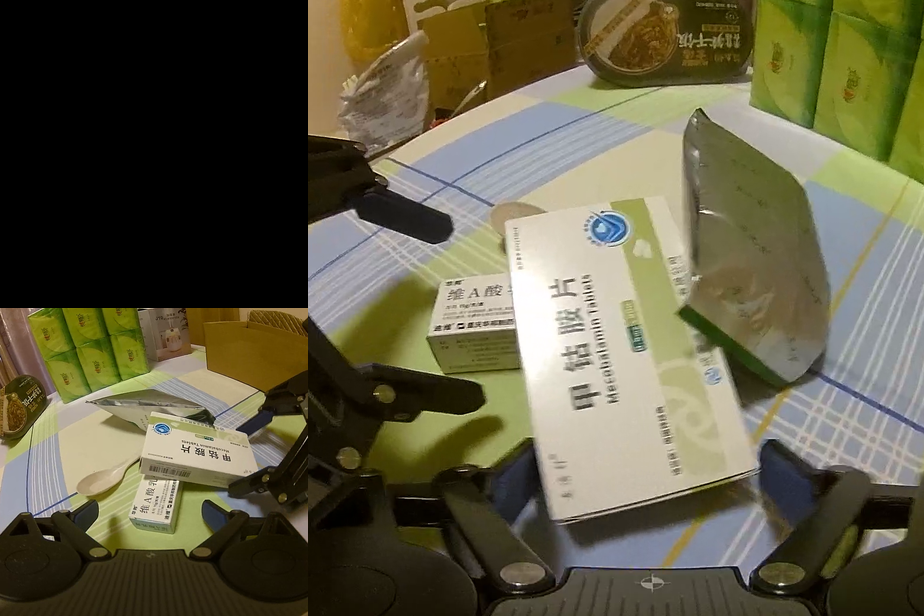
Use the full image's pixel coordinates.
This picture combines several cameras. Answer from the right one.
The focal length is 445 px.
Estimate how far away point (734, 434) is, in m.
0.15
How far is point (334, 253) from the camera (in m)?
0.26
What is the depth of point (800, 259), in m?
0.19
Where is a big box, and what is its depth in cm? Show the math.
Position in the image: (635, 356)
Edges: (524, 375), (695, 338)
Apparent size = sqrt((695 - 524)**2 + (375 - 338)**2) = 175 px
Actual size ~ 6.1 cm
Depth = focal length * actual size / apparent size = 445 * 6.1 / 175 = 15.5 cm
